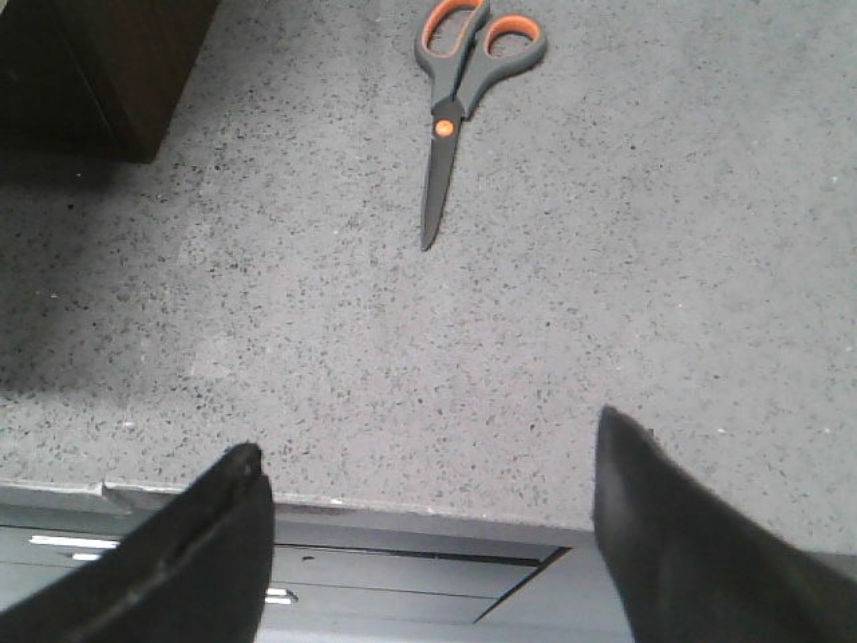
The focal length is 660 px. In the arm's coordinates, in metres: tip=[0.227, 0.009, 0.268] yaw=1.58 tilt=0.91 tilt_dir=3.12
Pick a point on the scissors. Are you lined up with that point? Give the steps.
Scissors: pixel (469, 70)
Where the gripper would land if lowered straight down: (430, 610)
Offset right in the image ≈ 0.028 m
Offset up in the image ≈ 0.289 m
Image right, in the arm's axes = (cos(yaw), sin(yaw)) = (cos(1.58), sin(1.58)) = (-0.009, 1.000)
Image up, in the arm's axes = (-sin(yaw), cos(yaw)) = (-1.000, -0.009)
Move = offset right · image right + offset up · image up = 0.028 · (-0.009, 1.000) + 0.289 · (-1.000, -0.009) = (-0.289, 0.025) m
New position = tip + move = (0.227, 0.009) + (-0.289, 0.025) = (-0.062, 0.034) m
Length of the move = √((-0.289)² + 0.025²) = 0.290 m
Lined up (within 0.02 m)? 0.290 ≥ 0.02, so no
